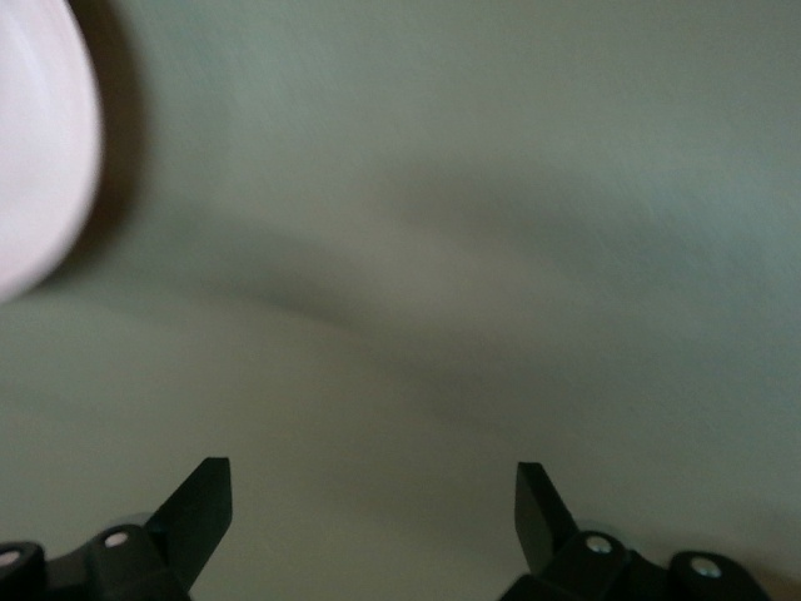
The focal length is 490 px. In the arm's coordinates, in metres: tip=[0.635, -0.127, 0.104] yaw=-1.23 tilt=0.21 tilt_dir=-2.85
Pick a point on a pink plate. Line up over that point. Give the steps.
Pink plate: pixel (48, 93)
Going straight down, the gripper lands at: (387, 360)
Offset right in the picture ≈ -0.149 m
Offset up in the picture ≈ 0.139 m
Picture right, in the arm's axes = (cos(yaw), sin(yaw)) = (cos(-1.23), sin(-1.23)) = (0.334, -0.942)
Picture up, in the arm's axes = (-sin(yaw), cos(yaw)) = (0.942, 0.334)
Move = offset right × picture right + offset up × picture up = -0.149 × (0.334, -0.942) + 0.139 × (0.942, 0.334) = (0.081, 0.187) m
Target = tip + move = (0.635, -0.127) + (0.081, 0.187) = (0.716, 0.060) m
Distance to move = √(0.081² + 0.187²) = 0.204 m
Lined up to begin with (within 0.02 m)? 0.204 ≥ 0.02, so no
